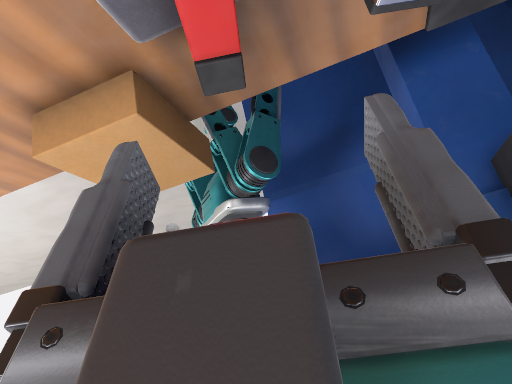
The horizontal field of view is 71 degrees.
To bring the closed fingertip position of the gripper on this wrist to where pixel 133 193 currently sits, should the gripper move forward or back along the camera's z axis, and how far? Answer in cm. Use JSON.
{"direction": "back", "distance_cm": 1.8}

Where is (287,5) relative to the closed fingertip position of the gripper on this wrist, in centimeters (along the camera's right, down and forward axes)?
(2.8, -13.7, 14.5)

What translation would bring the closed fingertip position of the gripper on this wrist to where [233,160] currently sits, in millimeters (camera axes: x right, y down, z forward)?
(-48, -49, 629)

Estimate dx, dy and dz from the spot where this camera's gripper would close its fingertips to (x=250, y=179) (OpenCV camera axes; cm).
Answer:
(-1.0, -0.6, 58.2)

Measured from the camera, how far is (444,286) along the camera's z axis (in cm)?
6.5

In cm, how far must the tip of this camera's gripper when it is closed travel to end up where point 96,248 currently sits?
7.7

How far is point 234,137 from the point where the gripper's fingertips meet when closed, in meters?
0.665

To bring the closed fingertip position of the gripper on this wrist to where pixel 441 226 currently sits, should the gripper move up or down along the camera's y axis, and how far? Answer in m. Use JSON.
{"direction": "down", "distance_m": 0.028}

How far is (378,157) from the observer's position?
0.447ft

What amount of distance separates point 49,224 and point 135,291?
3304 mm

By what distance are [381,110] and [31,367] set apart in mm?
127

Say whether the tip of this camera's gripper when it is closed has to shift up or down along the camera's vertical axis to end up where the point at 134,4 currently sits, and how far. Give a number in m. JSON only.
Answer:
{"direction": "up", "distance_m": 0.111}

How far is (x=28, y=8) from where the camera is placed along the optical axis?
0.257 meters

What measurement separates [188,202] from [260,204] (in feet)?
7.785

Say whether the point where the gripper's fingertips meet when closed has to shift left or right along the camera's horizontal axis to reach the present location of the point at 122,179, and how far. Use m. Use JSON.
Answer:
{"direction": "left", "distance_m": 0.048}

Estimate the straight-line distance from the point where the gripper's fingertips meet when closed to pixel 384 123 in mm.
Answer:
56

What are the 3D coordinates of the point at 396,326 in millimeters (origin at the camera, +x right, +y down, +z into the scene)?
(24, 23, 62)

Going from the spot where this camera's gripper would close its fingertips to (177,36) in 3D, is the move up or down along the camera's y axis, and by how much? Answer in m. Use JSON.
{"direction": "up", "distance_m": 0.113}

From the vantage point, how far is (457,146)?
59.0cm

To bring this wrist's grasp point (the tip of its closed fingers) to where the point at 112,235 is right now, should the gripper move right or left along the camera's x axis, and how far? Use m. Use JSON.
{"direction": "left", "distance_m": 0.044}
